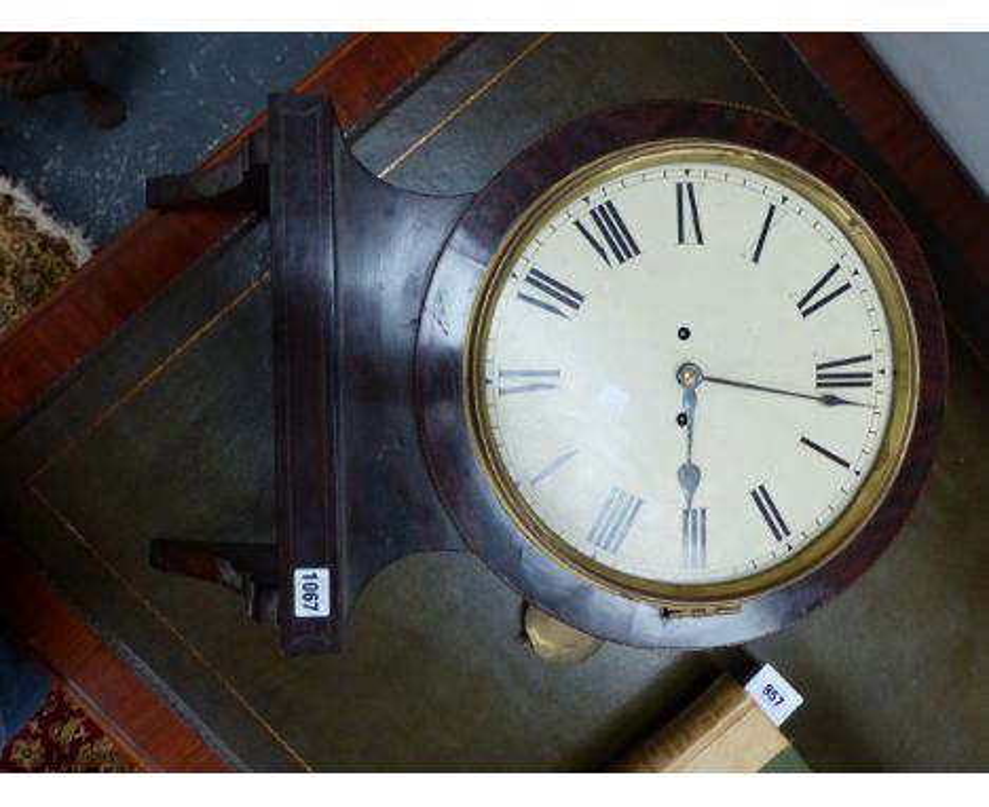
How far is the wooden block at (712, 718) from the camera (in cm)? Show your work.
Endpoints: (618, 772), (732, 678)
Actual size ≈ 16.2 cm
Size in the image = √((732 - 618)² + (772 - 678)²) = 148 px
Focal length ≈ 1100 px
Depth = focal length × actual size / size in the image = 1100 × 16.2 / 148 = 120.4 cm
